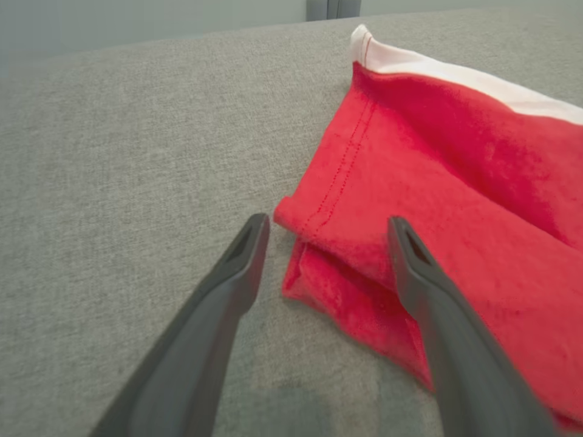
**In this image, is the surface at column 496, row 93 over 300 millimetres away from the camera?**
no

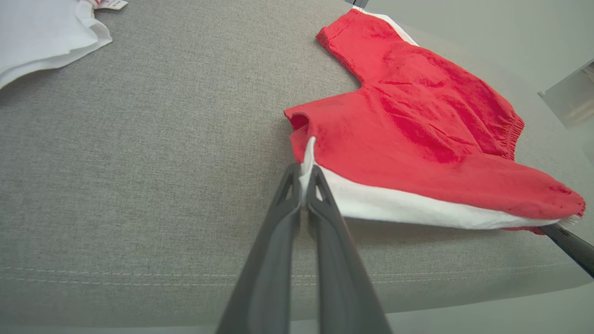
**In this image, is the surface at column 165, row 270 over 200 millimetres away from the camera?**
no

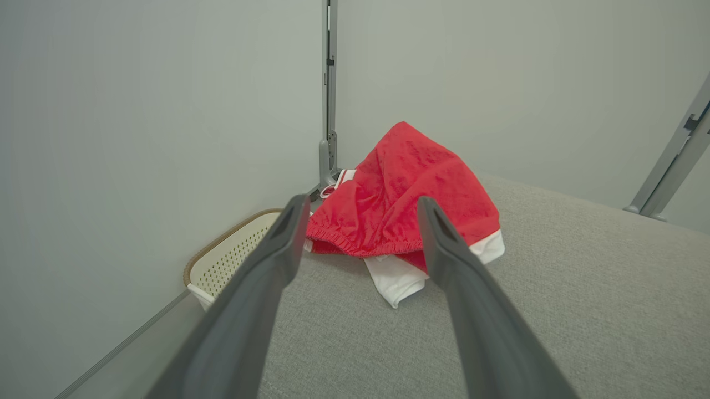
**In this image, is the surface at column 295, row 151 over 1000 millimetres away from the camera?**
no

